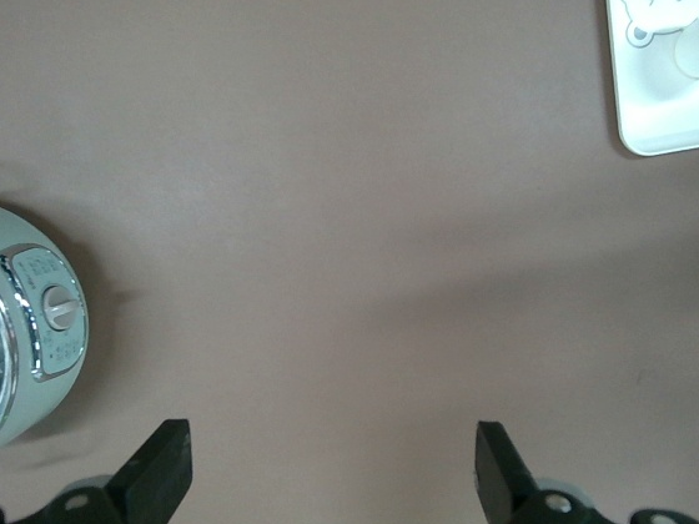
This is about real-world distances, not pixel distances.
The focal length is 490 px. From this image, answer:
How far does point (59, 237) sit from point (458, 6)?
481mm

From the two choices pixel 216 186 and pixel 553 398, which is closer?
pixel 216 186

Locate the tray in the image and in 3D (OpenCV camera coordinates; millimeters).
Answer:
(684,122), at (372, -155, 523)

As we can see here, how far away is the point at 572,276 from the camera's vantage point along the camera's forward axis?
21.20 inches

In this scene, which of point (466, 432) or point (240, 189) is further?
point (466, 432)

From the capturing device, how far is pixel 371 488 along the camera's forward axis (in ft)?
1.825

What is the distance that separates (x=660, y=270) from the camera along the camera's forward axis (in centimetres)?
54.3

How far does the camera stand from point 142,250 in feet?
1.685

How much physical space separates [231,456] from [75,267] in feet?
0.869

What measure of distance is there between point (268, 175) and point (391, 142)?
0.437 ft

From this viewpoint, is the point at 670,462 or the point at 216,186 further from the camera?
the point at 670,462

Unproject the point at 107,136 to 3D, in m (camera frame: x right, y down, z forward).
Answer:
(-0.246, -0.128, 0.499)

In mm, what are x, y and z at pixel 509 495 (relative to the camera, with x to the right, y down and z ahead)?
(38, 55, 112)

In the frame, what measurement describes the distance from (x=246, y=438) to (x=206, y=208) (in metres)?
0.258

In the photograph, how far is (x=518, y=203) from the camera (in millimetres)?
526

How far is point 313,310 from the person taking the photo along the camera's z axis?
1.735ft

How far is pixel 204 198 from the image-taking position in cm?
51.0

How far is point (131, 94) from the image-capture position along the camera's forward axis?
49.5cm
